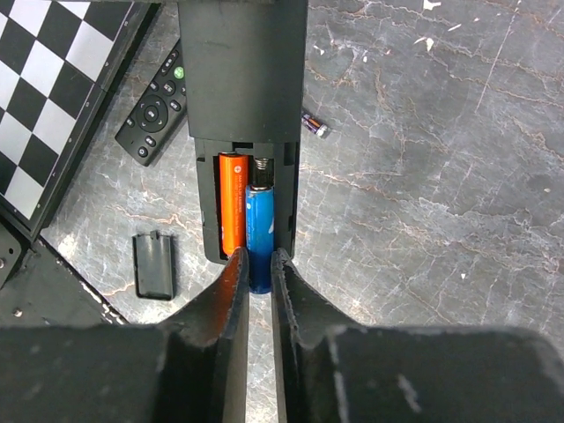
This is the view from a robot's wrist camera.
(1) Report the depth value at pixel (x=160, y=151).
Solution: It's roughly 318 millimeters from the lens.
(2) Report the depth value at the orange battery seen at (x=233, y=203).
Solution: It's roughly 133 millimeters from the lens.
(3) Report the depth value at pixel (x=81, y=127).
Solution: It's roughly 312 millimeters from the lens.
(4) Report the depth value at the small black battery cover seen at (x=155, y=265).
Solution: It's roughly 326 millimeters from the lens.
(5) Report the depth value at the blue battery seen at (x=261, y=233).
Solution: It's roughly 135 millimeters from the lens.
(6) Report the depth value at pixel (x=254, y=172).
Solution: It's roughly 132 millimeters from the lens.
